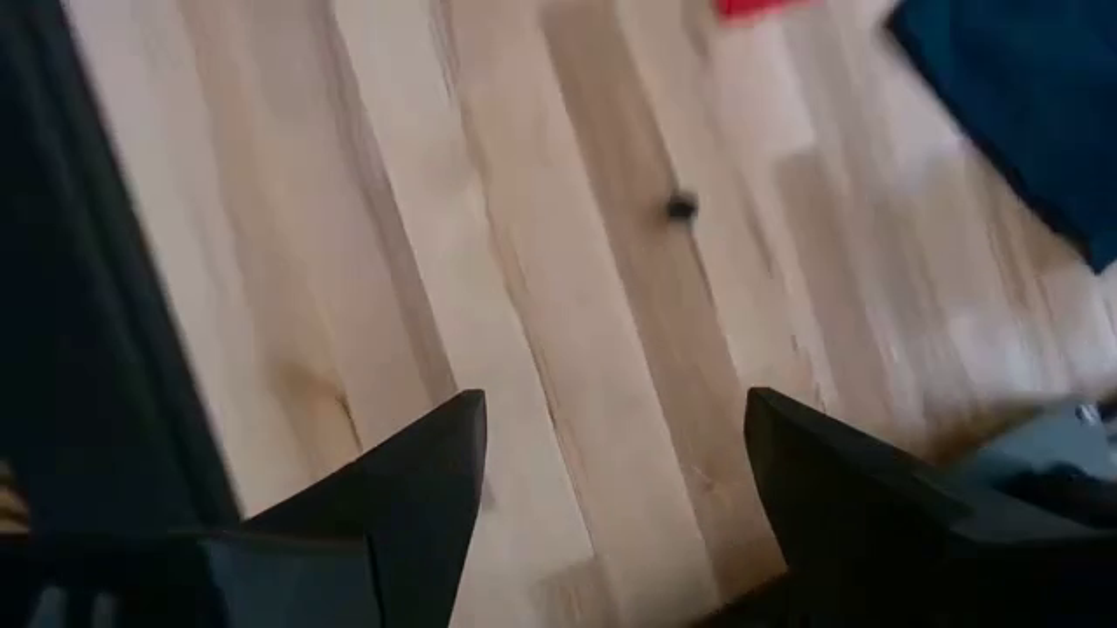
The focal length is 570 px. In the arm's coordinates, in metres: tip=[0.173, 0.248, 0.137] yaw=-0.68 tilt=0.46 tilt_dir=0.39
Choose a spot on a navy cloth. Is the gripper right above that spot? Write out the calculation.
Navy cloth: pixel (1014, 58)
Going straight down, the gripper lands at: (517, 370)
Error right in the picture ~ 0.307 m
Error up in the picture ~ 0.188 m
Picture right, in the arm's axes = (cos(yaw), sin(yaw)) = (cos(-0.68), sin(-0.68)) = (0.778, -0.629)
Picture up, in the arm's axes = (-sin(yaw), cos(yaw)) = (0.629, 0.778)
Move = error right * picture right + error up * picture up = 0.307 * (0.778, -0.629) + 0.188 * (0.629, 0.778) = (0.357, -0.047) m
Goal = tip + move = (0.173, 0.248) + (0.357, -0.047) = (0.530, 0.201) m
Distance to move = sqrt(0.357**2 + (-0.047)**2) = 0.360 m
Lined up (within 0.02 m)? 0.360 >= 0.02, so no
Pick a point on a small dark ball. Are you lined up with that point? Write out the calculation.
Small dark ball: pixel (681, 203)
Going straight down, the gripper lands at: (517, 370)
Error right in the picture ~ 0.081 m
Error up in the picture ~ 0.082 m
Picture right, in the arm's axes = (cos(yaw), sin(yaw)) = (cos(-0.68), sin(-0.68)) = (0.778, -0.629)
Picture up, in the arm's axes = (-sin(yaw), cos(yaw)) = (0.629, 0.778)
Move = error right * picture right + error up * picture up = 0.081 * (0.778, -0.629) + 0.082 * (0.629, 0.778) = (0.115, 0.013) m
Goal = tip + move = (0.173, 0.248) + (0.115, 0.013) = (0.288, 0.261) m
Distance to move = sqrt(0.115**2 + 0.013**2) = 0.116 m
Lined up (within 0.02 m)? 0.116 >= 0.02, so no
